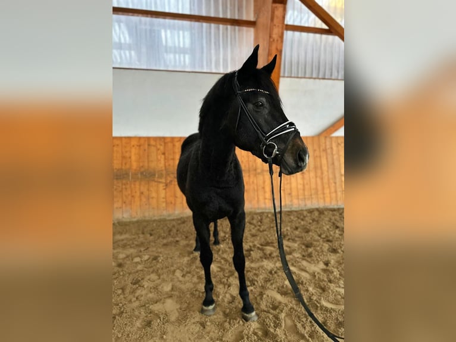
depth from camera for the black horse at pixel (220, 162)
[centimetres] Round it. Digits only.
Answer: 232
